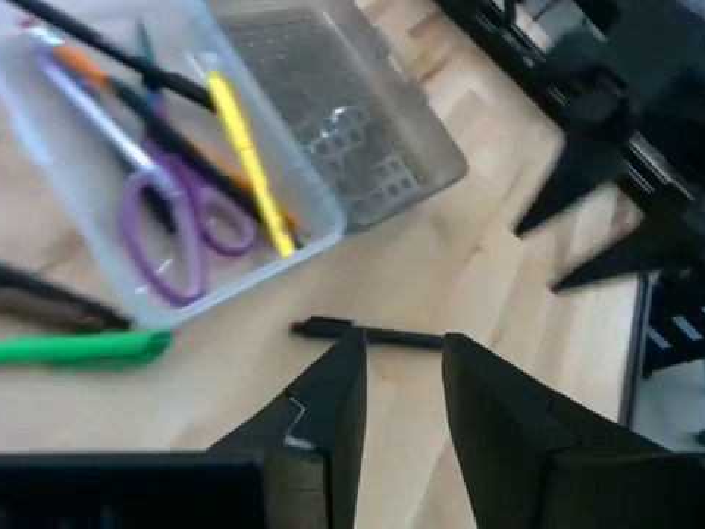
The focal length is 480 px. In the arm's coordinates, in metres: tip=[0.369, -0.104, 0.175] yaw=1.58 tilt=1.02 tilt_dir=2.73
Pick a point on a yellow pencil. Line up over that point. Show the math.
Yellow pencil: pixel (248, 155)
Spot straight below the gripper: (190, 458)
Offset right in the image ≈ -0.006 m (measured parallel to the ground, though from here the point appears right of the landing spot)
Offset up in the image ≈ 0.170 m
Image right, in the arm's axes = (cos(yaw), sin(yaw)) = (cos(1.58), sin(1.58)) = (-0.009, 1.000)
Image up, in the arm's axes = (-sin(yaw), cos(yaw)) = (-1.000, -0.009)
Move = offset right × image right + offset up × image up = -0.006 × (-0.009, 1.000) + 0.170 × (-1.000, -0.009) = (-0.170, -0.008) m
Target = tip + move = (0.369, -0.104) + (-0.170, -0.008) = (0.199, -0.112) m
Distance to move = √((-0.170)² + (-0.008)²) = 0.170 m
Lined up before the move (within 0.02 m)? 0.170 ≥ 0.02, so no
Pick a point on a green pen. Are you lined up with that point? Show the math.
Green pen: pixel (30, 350)
Spot straight below the gripper: (190, 458)
Offset right in the image ≈ -0.081 m
Offset up in the image ≈ 0.037 m
Image right, in the arm's axes = (cos(yaw), sin(yaw)) = (cos(1.58), sin(1.58)) = (-0.009, 1.000)
Image up, in the arm's axes = (-sin(yaw), cos(yaw)) = (-1.000, -0.009)
Move = offset right × image right + offset up × image up = -0.081 × (-0.009, 1.000) + 0.037 × (-1.000, -0.009) = (-0.036, -0.081) m
Target = tip + move = (0.369, -0.104) + (-0.036, -0.081) = (0.333, -0.185) m
Distance to move = √((-0.036)² + (-0.081)²) = 0.089 m
Lined up (within 0.02 m)? 0.089 ≥ 0.02, so no
